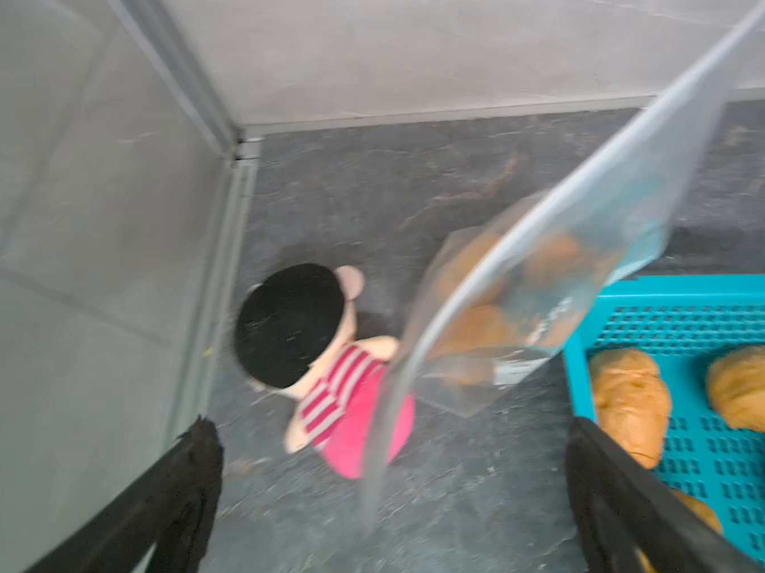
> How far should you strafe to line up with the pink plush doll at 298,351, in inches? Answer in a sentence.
Measured left/right from the fingertips, the pink plush doll at 298,351 sits 3.2 inches to the left.
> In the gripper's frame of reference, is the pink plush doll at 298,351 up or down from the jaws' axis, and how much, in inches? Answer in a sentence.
The TCP, moving up or down in the gripper frame to center on the pink plush doll at 298,351, needs to go 5.7 inches down.
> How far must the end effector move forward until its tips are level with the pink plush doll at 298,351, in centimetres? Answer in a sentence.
The axial distance from the jaws to the pink plush doll at 298,351 is 18.5 centimetres.
